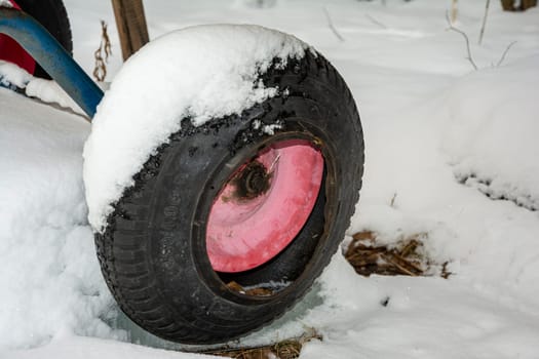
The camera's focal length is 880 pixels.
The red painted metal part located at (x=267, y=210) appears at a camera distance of 1.074 m.
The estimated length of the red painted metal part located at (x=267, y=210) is 0.190 m.
